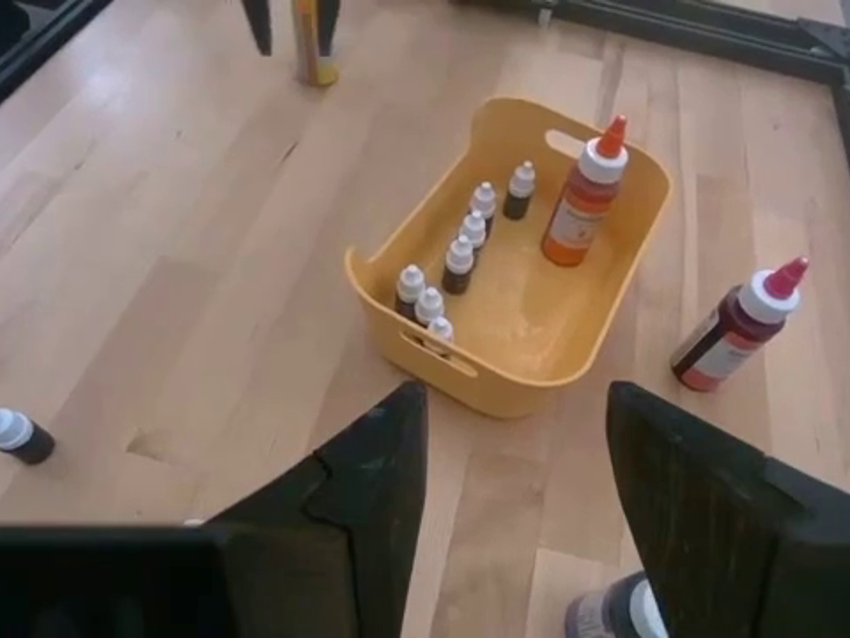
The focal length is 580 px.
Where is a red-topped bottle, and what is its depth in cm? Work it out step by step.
Location: (746, 319)
Endpoints: (722, 299), (765, 341)
Size in the image = sqrt((765 - 722)^2 + (341 - 299)^2) = 60 px
Real size ≈ 3.3 cm
Distance from the camera = focal length * real size / size in the image = 580 * 3.3 / 60 = 31.9 cm
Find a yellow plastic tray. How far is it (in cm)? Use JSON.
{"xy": [533, 312], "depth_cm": 39.6}
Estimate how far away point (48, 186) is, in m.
0.41
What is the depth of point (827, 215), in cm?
49.7
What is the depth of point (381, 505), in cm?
7.3
